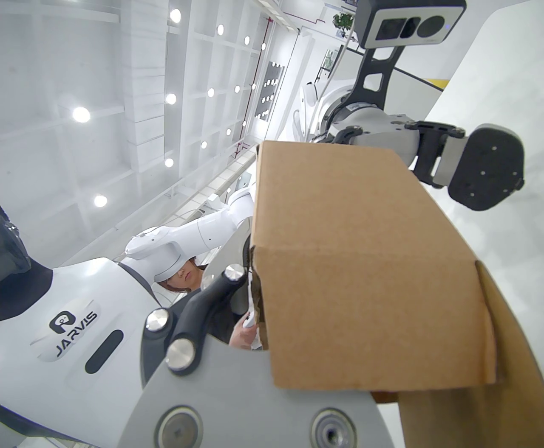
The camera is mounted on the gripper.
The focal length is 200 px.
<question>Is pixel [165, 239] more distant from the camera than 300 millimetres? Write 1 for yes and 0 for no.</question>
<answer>1</answer>
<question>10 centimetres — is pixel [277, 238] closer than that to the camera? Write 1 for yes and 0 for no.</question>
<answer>1</answer>
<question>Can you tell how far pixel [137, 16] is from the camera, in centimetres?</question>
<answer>About 282.9 centimetres.</answer>
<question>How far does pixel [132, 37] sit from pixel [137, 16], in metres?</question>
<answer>I'd say 0.316 metres.</answer>
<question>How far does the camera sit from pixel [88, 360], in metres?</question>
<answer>It's roughly 0.273 metres from the lens.</answer>
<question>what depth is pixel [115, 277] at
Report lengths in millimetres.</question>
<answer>It's roughly 379 millimetres from the lens.</answer>
